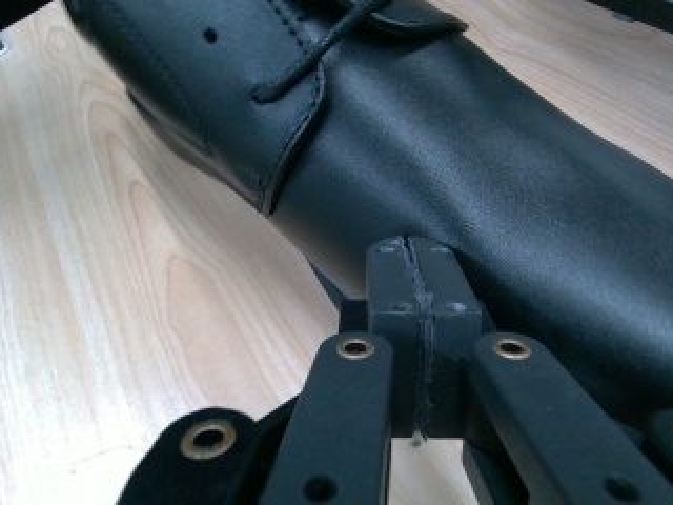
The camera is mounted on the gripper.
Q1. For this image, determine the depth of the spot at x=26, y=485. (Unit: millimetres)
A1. About 168 millimetres from the camera.

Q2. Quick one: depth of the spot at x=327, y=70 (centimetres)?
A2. About 11.3 centimetres from the camera.

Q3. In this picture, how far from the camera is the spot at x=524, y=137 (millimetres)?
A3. 102 millimetres.

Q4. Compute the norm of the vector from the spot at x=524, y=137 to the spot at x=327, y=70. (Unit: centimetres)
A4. Somewhere around 5.0 centimetres.

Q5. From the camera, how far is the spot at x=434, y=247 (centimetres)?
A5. Estimated at 9.6 centimetres.

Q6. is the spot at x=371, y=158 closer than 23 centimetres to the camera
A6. yes

